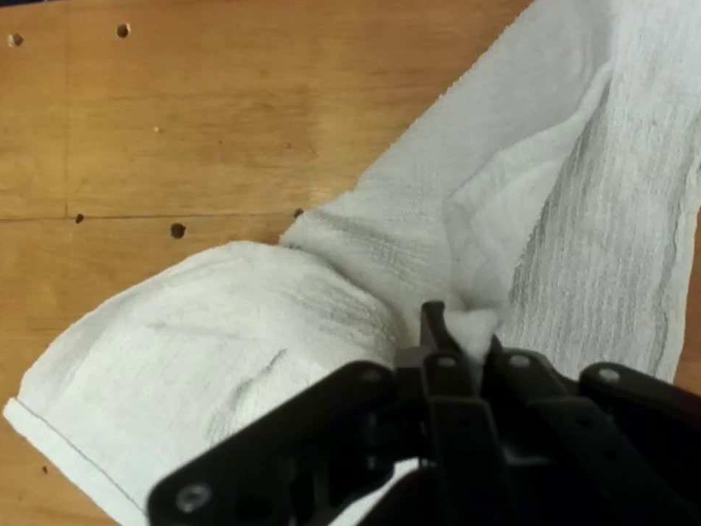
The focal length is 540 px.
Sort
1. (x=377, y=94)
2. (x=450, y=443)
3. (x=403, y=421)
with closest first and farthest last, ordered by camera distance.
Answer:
(x=450, y=443), (x=403, y=421), (x=377, y=94)

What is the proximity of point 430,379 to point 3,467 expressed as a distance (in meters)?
0.354

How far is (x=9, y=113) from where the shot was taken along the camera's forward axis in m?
0.356

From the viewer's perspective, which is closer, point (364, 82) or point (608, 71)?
point (608, 71)

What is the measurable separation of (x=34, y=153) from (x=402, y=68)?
243mm

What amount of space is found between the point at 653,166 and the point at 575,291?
7.1 cm

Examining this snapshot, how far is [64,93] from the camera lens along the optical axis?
34.6 cm

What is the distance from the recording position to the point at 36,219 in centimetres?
34.9

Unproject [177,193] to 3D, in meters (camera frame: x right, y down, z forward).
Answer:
(-0.104, -0.042, 0.324)

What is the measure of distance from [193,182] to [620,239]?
0.235 metres

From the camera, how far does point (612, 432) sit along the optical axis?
0.094m

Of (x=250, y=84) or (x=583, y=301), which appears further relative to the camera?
(x=250, y=84)

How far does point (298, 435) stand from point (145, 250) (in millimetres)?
259

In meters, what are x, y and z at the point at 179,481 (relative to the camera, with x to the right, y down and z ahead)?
(-0.028, 0.036, 0.089)

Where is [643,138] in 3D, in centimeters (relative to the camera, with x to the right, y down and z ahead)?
(14.3, -6.1, 26.1)

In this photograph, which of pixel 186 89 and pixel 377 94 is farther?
pixel 186 89

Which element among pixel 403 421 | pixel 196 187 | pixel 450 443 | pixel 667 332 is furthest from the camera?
pixel 196 187

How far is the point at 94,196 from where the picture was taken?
338 millimetres

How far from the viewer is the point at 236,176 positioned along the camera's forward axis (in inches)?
12.37

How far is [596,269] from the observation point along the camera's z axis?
0.260 meters

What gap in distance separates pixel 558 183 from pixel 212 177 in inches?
7.57

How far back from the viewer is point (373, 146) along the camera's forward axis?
294 mm

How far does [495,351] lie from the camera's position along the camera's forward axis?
13.6cm
